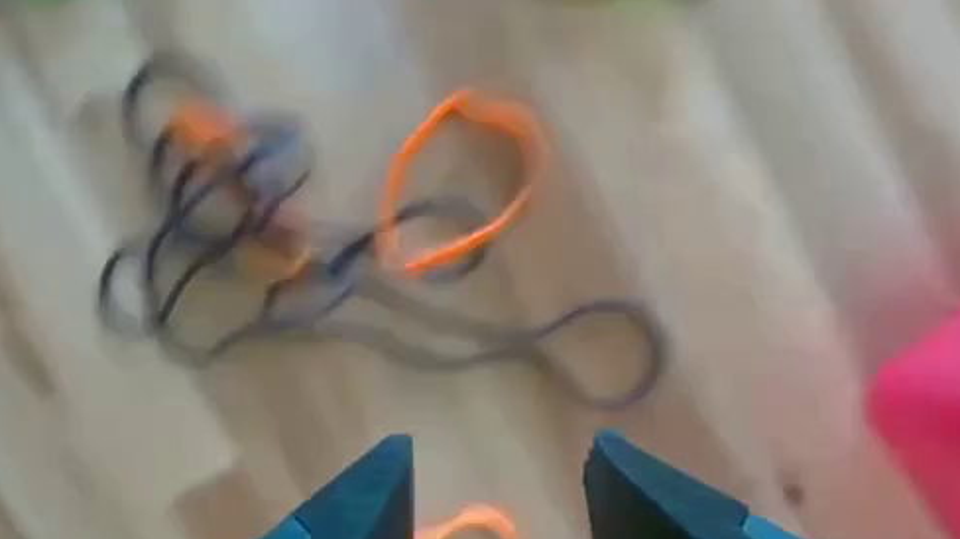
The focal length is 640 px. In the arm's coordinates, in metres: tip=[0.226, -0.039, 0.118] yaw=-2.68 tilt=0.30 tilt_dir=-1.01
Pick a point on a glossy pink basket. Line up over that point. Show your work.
Glossy pink basket: at (951, 392)
Spot straight below the gripper: (489, 380)
Gap right in the picture: about 0.140 m
Gap up in the picture: about 0.001 m
Picture right, in the arm's axes = (cos(yaw), sin(yaw)) = (cos(-2.68), sin(-2.68)) = (-0.895, -0.445)
Picture up, in the arm's axes = (-sin(yaw), cos(yaw)) = (0.445, -0.895)
Move = gap right * picture right + gap up * picture up = 0.140 * (-0.895, -0.445) + 0.001 * (0.445, -0.895) = (-0.125, -0.063) m
Target = tip + move = (0.226, -0.039) + (-0.125, -0.063) = (0.101, -0.102) m
Length of the move = sqrt((-0.125)^2 + (-0.063)^2) = 0.140 m
Already lined up (within 0.02 m)? 0.140 >= 0.02, so no
